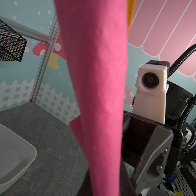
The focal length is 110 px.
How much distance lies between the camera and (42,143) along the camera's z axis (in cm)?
59.4

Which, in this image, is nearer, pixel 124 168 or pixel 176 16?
pixel 124 168

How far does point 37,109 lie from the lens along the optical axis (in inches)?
31.00

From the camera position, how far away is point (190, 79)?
0.558m

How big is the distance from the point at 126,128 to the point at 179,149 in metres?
0.070

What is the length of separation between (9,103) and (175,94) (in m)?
0.864

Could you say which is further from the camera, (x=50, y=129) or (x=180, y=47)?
(x=50, y=129)

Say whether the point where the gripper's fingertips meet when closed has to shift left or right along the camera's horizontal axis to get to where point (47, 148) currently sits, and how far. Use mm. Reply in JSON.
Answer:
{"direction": "left", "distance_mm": 256}

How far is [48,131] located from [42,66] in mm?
409

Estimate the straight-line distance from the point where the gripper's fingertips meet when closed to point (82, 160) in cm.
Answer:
58.4

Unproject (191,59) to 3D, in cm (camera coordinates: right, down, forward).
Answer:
(49.7, -19.3, 53.6)

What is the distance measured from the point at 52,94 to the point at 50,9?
1.603ft

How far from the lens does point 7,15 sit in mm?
484

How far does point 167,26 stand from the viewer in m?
0.537

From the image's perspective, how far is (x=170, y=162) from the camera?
8.0cm

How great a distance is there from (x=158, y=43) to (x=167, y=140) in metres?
0.608

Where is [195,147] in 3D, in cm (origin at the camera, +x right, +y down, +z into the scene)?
(35.2, 16.7, 37.0)

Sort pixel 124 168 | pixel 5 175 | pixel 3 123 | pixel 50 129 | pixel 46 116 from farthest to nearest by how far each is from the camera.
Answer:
pixel 46 116, pixel 50 129, pixel 3 123, pixel 5 175, pixel 124 168

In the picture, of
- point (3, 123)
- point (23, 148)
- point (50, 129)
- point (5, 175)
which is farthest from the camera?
point (50, 129)

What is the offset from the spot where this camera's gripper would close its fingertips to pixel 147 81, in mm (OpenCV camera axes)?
(56, -68, 41)

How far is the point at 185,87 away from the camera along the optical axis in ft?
1.873

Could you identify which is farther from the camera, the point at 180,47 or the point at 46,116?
the point at 46,116

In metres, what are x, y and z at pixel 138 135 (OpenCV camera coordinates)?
(0.059, 0.050, 0.156)

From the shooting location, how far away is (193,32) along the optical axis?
51.2 centimetres

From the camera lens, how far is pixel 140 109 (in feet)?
0.546

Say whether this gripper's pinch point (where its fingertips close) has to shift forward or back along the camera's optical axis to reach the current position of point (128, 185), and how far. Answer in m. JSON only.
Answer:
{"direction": "back", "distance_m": 0.036}

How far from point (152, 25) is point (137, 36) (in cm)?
8.9
